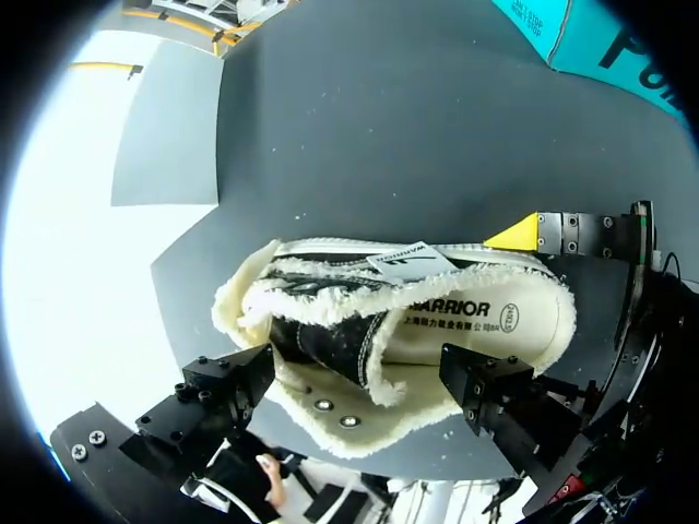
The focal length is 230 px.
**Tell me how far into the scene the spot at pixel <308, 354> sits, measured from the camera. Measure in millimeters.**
126 millimeters.

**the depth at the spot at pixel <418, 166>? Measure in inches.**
6 inches.

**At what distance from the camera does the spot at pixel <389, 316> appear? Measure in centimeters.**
10 centimeters.

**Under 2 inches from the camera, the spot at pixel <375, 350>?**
No.

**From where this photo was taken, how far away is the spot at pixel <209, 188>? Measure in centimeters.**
23 centimeters.

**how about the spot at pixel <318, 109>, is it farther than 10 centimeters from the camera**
Yes.

